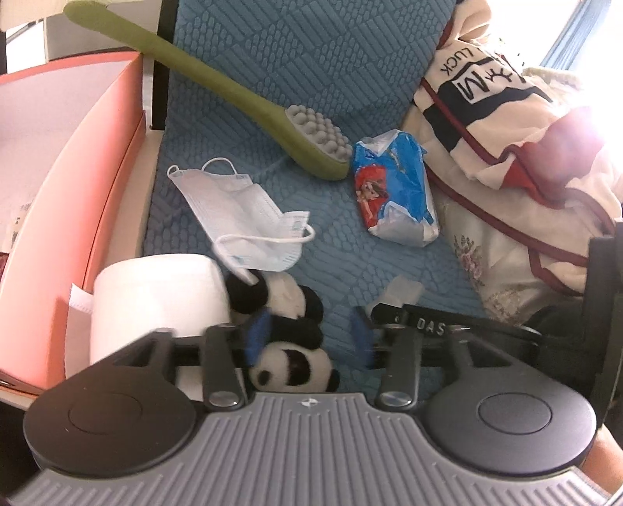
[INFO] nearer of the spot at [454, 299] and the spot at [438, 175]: the spot at [454, 299]
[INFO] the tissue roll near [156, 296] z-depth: 125 mm
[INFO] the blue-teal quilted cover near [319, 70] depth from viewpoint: 342 mm
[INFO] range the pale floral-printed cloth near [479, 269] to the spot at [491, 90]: 243 mm
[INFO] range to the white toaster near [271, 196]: white toaster not visible
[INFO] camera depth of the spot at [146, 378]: 62 mm
